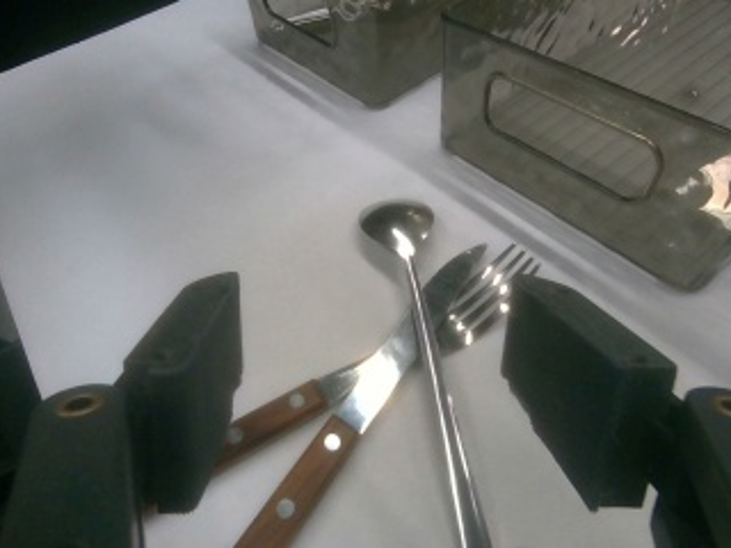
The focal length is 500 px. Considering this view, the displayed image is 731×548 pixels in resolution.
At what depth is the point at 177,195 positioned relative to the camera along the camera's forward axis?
288 millimetres

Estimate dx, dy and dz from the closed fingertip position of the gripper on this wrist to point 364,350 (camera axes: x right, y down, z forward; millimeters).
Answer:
(-1, 27, 103)

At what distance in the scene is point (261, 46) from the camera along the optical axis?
15.23 inches

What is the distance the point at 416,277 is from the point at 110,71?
1.060 ft

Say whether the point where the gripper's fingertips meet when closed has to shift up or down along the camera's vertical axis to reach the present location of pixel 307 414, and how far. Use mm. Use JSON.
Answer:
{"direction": "down", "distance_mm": 48}

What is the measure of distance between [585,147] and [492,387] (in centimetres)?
15.4

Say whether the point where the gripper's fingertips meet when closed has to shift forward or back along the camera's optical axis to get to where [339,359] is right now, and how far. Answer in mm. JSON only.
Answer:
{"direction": "forward", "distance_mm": 101}

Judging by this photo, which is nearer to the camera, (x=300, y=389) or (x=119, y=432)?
(x=119, y=432)

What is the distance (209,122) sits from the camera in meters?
0.330

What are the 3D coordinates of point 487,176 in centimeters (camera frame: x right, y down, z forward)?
(6.6, -5.3, 27.5)

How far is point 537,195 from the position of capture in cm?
25.3

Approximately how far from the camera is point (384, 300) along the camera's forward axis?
0.231 meters

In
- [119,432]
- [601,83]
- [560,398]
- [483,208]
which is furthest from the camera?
[483,208]

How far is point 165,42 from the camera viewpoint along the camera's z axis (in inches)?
16.01

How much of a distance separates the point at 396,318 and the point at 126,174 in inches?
7.90

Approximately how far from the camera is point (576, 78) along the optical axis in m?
0.196

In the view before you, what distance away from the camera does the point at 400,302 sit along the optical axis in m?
0.230

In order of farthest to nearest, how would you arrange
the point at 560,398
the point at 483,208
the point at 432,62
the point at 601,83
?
the point at 432,62
the point at 483,208
the point at 601,83
the point at 560,398

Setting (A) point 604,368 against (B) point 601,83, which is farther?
(B) point 601,83

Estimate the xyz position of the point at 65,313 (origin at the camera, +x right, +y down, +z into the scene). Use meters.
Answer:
(-0.152, 0.020, 0.240)

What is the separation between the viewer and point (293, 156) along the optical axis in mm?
301

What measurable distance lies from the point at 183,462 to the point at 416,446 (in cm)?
13.5

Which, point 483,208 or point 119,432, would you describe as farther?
point 483,208

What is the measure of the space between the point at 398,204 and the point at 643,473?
0.199 metres

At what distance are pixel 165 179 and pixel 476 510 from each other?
0.247 meters

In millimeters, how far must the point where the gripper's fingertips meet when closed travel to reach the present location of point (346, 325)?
113

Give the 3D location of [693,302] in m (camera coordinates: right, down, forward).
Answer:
(0.138, 0.012, 0.219)
